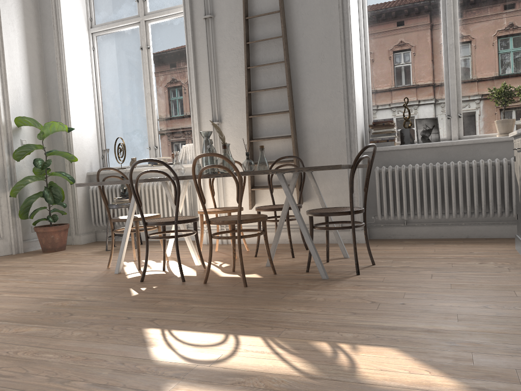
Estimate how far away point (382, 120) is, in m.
4.69
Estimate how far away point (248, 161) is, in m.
3.68
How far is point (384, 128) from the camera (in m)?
4.68
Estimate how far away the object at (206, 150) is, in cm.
400.9
